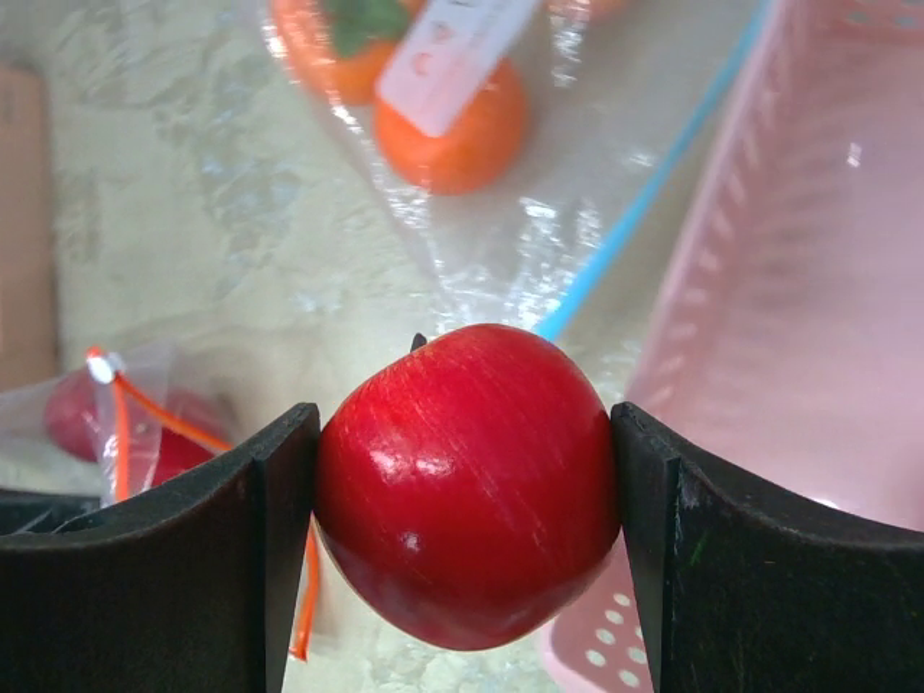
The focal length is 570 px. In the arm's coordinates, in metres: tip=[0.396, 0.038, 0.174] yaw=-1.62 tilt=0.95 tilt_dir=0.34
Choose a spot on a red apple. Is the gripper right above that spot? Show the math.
Red apple: pixel (469, 516)
Going straight down, the gripper lands at: (467, 414)
Error right in the image ≈ 0.020 m
Error up in the image ≈ -0.014 m
Image right, in the arm's axes = (cos(yaw), sin(yaw)) = (cos(-1.62), sin(-1.62)) = (-0.049, -0.999)
Image up, in the arm's axes = (-sin(yaw), cos(yaw)) = (0.999, -0.049)
Move = error right × image right + error up × image up = 0.020 × (-0.049, -0.999) + (-0.014) × (0.999, -0.049) = (-0.015, -0.019) m
New position = tip + move = (0.396, 0.038) + (-0.015, -0.019) = (0.381, 0.019) m
Distance to move = √((-0.015)² + (-0.019)²) = 0.024 m
Lined up (within 0.02 m)? 0.024 ≥ 0.02, so no
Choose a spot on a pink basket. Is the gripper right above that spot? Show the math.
Pink basket: pixel (787, 328)
Going straight down, the gripper lands at: (467, 414)
Error right in the image ≈ 0.079 m
Error up in the image ≈ 0.023 m
Image right, in the arm's axes = (cos(yaw), sin(yaw)) = (cos(-1.62), sin(-1.62)) = (-0.049, -0.999)
Image up, in the arm's axes = (-sin(yaw), cos(yaw)) = (0.999, -0.049)
Move = error right × image right + error up × image up = 0.079 × (-0.049, -0.999) + 0.023 × (0.999, -0.049) = (0.019, -0.080) m
New position = tip + move = (0.396, 0.038) + (0.019, -0.080) = (0.415, -0.042) m
Distance to move = √(0.019² + (-0.080)²) = 0.082 m
Lined up (within 0.02 m)? 0.082 ≥ 0.02, so no
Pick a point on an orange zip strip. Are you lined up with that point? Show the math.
Orange zip strip: pixel (123, 386)
Going straight down, the gripper lands at: (467, 414)
Error right in the image ≈ -0.250 m
Error up in the image ≈ -0.009 m (measured parallel to the ground, though from here the point appears above the landing spot)
Image right, in the arm's axes = (cos(yaw), sin(yaw)) = (cos(-1.62), sin(-1.62)) = (-0.049, -0.999)
Image up, in the arm's axes = (-sin(yaw), cos(yaw)) = (0.999, -0.049)
Move = error right × image right + error up × image up = -0.250 × (-0.049, -0.999) + (-0.009) × (0.999, -0.049) = (0.003, 0.250) m
New position = tip + move = (0.396, 0.038) + (0.003, 0.250) = (0.399, 0.288) m
Distance to move = √(0.003² + 0.250²) = 0.250 m
Lined up (within 0.02 m)? 0.250 ≥ 0.02, so no
